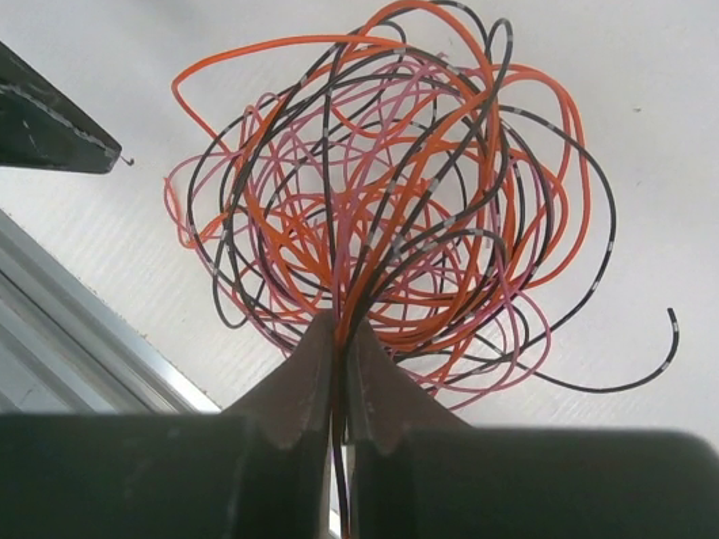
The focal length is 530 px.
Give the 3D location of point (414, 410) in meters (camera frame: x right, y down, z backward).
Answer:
(0.008, 0.022, -0.084)

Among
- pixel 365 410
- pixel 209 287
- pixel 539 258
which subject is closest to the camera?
pixel 365 410

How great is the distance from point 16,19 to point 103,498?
0.340 metres

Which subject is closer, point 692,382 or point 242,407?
point 242,407

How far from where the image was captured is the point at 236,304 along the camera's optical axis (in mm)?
280

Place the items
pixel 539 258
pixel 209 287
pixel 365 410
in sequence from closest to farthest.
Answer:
pixel 365 410
pixel 539 258
pixel 209 287

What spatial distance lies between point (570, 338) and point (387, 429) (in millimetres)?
229

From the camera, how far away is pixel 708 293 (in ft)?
0.897

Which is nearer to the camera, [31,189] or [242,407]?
[242,407]

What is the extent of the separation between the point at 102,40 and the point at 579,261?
0.280m

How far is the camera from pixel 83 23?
11.03 inches

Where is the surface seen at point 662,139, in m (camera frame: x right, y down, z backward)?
(0.153, -0.066, -0.270)

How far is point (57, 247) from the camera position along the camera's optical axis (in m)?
0.289

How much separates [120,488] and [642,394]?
0.982 ft

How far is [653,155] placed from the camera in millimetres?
270

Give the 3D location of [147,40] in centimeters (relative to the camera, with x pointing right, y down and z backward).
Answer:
(-11.5, -12.4, -27.9)

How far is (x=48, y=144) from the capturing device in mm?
136

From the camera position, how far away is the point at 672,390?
0.277m

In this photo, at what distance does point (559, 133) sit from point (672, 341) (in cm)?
12.2

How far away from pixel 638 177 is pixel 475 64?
0.101m

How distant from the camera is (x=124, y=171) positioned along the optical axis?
284 mm

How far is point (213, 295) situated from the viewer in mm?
284
